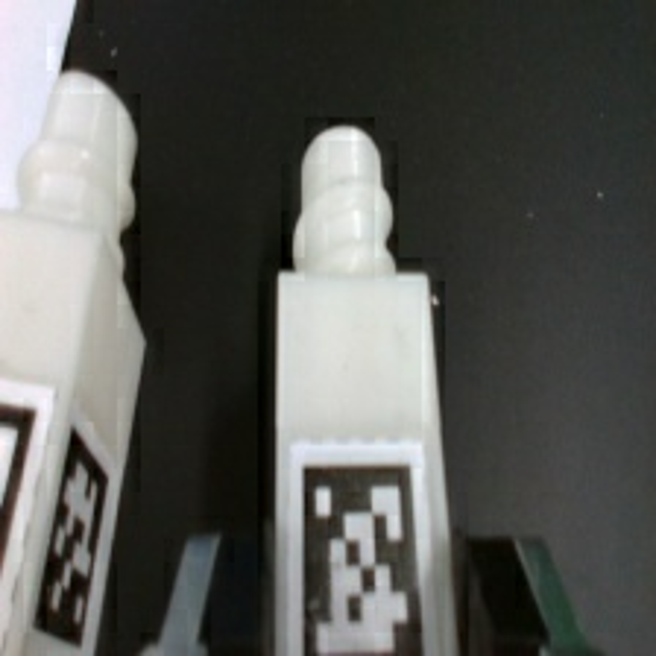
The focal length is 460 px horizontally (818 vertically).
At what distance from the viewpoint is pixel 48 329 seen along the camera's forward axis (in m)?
0.080

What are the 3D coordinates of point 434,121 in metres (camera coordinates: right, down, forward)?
(0.031, -0.035, 0.141)

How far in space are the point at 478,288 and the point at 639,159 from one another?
0.203ft

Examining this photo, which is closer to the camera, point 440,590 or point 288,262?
point 440,590

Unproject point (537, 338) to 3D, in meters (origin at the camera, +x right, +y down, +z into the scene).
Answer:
(0.055, 0.002, 0.125)

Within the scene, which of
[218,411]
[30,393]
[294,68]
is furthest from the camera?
[294,68]

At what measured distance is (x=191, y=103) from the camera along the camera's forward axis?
136mm

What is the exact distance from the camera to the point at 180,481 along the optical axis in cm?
10.8

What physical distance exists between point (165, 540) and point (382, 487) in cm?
5.3

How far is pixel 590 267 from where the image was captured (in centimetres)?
13.2

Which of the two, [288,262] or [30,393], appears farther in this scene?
[288,262]

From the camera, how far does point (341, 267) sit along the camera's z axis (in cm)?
8.8

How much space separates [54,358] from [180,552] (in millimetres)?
38

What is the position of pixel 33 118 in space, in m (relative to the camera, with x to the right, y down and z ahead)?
(-0.083, -0.032, 0.129)

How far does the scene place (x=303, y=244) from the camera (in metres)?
0.089

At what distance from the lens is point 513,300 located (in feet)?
0.419

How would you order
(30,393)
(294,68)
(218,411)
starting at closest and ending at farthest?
(30,393)
(218,411)
(294,68)

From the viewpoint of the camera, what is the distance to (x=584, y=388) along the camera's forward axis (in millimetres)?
123

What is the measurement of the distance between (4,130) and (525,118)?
15.1 centimetres

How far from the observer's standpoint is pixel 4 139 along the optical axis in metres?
0.126

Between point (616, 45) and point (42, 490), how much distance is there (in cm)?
17.6

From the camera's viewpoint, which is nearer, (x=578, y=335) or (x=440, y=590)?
(x=440, y=590)

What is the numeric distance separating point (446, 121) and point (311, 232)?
2.80 inches
